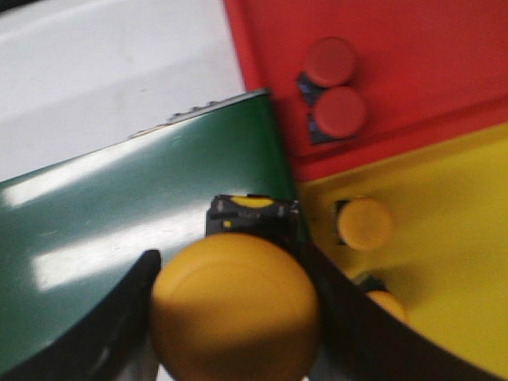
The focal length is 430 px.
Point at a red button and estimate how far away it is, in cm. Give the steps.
Position in the image: (330, 62)
Opposite edges: (305, 62), (356, 62)
Size in pixels = 356 - 305 = 51 px
Actual size ~ 3.6 cm
Depth = focal length * actual size / size in pixels = 430 * 3.6 / 51 = 30.4 cm
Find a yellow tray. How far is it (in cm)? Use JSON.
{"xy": [444, 262], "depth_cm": 36.7}
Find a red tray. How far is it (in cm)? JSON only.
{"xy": [427, 24], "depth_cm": 38.7}
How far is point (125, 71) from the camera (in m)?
0.41
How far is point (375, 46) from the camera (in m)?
0.39
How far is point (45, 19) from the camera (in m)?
0.43
